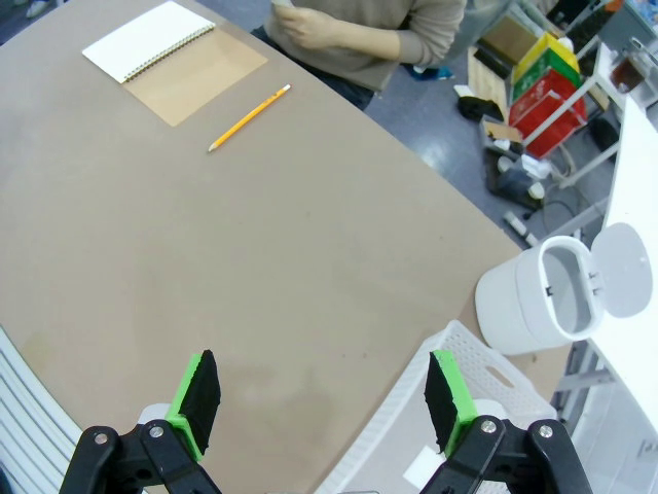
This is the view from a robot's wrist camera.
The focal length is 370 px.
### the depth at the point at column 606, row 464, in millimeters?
about 1041 millimeters

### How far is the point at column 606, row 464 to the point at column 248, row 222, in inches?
about 64.0 inches

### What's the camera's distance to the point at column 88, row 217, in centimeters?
about 40.8 centimeters

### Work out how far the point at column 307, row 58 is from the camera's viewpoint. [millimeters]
about 730 millimeters

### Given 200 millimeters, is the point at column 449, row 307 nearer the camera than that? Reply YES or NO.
NO

